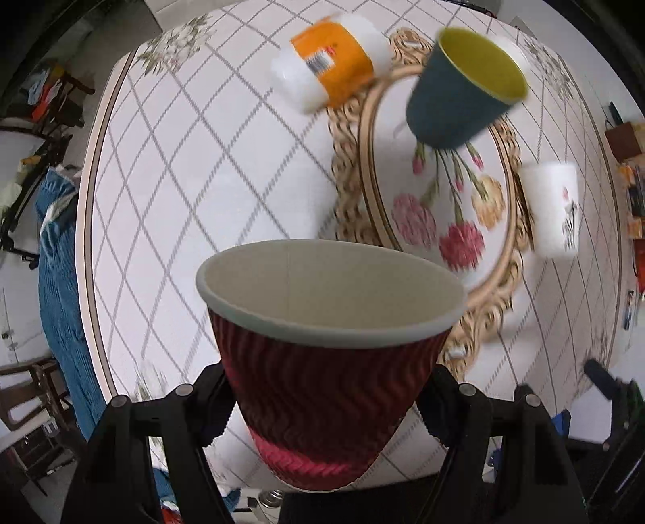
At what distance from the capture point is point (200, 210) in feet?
0.760

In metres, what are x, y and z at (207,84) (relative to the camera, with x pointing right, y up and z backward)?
(-0.150, 0.242, -0.220)

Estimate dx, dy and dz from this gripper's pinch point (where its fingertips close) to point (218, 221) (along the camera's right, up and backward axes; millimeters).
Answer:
(-108, 88, -102)

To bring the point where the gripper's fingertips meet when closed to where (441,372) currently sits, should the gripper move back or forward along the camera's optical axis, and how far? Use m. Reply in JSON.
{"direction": "back", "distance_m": 0.046}

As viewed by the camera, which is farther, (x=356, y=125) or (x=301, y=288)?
(x=356, y=125)

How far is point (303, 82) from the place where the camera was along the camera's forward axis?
0.158 metres

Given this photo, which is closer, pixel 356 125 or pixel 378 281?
pixel 378 281

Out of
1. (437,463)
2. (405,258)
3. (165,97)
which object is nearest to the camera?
(405,258)

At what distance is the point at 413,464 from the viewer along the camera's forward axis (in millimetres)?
249

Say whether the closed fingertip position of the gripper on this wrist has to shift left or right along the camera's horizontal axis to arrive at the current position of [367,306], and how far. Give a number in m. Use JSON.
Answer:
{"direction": "right", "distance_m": 0.023}

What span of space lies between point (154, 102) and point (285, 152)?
233 mm

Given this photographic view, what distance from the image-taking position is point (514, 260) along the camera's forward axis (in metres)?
0.229

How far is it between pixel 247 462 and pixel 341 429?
29.2 centimetres

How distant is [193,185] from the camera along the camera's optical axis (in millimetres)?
230

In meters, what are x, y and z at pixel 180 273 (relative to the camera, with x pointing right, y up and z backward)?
(-0.156, 0.000, -0.236)

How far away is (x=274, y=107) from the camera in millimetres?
222

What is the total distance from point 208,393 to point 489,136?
353 millimetres

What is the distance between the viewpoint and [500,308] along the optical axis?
23.4 centimetres

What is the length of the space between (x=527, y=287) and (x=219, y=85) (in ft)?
1.506

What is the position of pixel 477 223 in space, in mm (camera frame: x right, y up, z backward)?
(166, 55, -228)

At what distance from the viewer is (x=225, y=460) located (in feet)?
0.814

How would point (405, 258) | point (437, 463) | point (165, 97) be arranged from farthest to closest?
1. point (437, 463)
2. point (165, 97)
3. point (405, 258)

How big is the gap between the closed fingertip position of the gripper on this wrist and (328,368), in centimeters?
7.8

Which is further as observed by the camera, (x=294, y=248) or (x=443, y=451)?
(x=443, y=451)

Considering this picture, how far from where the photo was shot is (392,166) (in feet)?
0.741

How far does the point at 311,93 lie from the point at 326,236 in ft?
0.437

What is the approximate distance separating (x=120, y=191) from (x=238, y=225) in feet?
0.638
